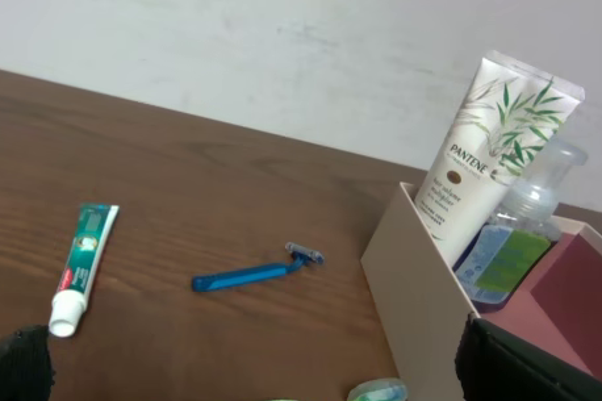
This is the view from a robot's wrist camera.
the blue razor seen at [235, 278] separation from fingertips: 249 mm
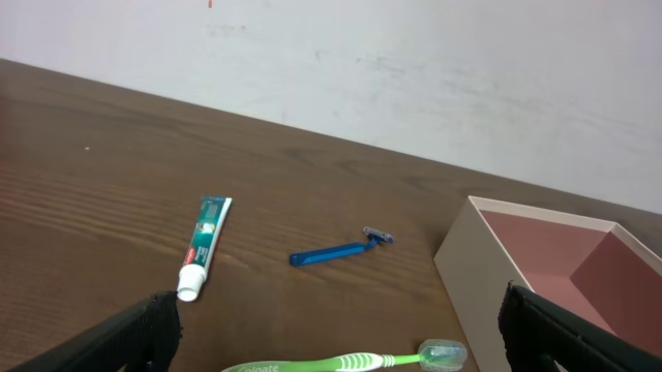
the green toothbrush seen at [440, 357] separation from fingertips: 216 mm
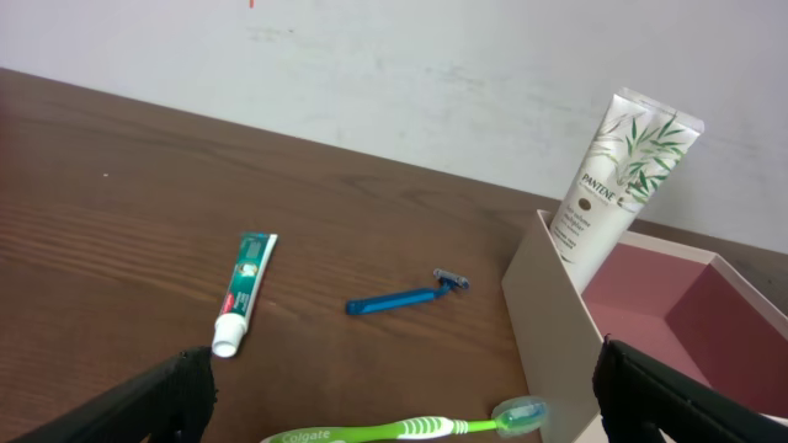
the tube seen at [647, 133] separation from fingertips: 273 mm
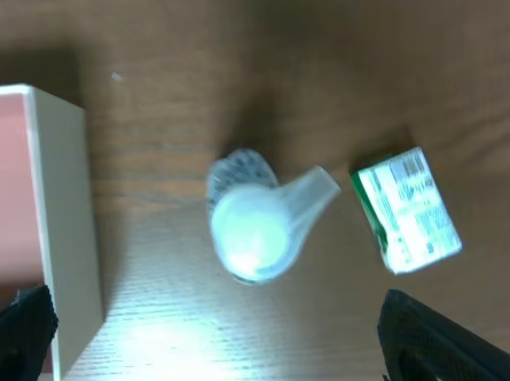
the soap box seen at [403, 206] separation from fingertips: 242 mm
